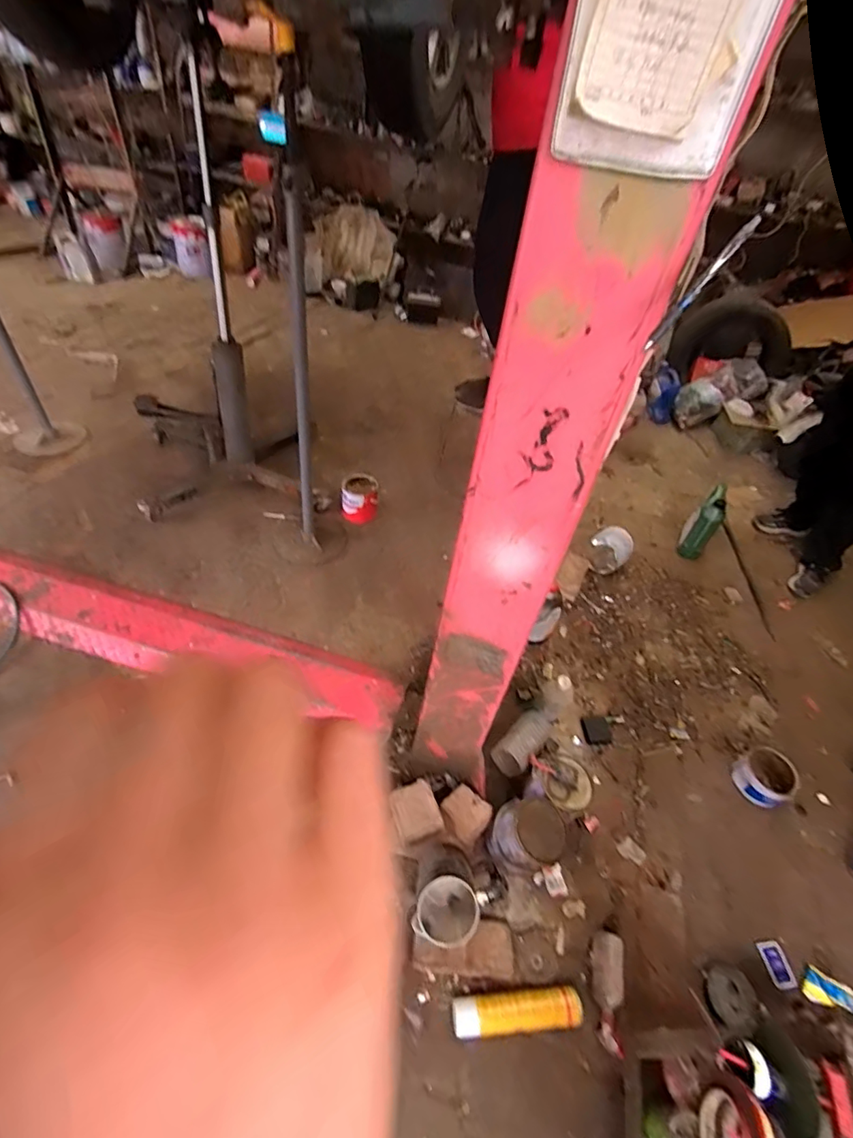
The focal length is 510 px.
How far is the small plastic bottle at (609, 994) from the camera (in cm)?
120.1
